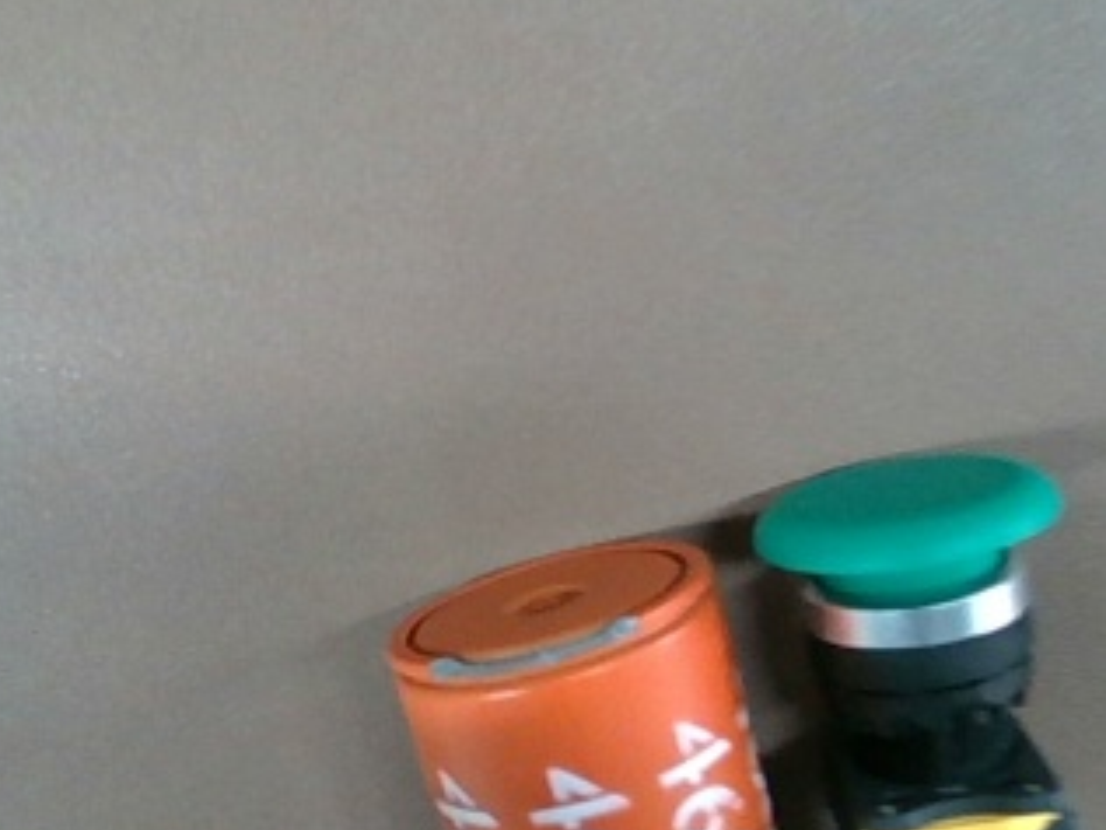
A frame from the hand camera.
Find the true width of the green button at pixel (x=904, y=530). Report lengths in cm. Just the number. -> 3.6
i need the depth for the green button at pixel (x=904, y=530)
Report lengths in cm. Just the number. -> 17.1
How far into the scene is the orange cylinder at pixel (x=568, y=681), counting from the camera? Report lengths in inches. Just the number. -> 6.5
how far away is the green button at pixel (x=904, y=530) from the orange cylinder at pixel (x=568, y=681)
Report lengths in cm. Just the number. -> 4.7
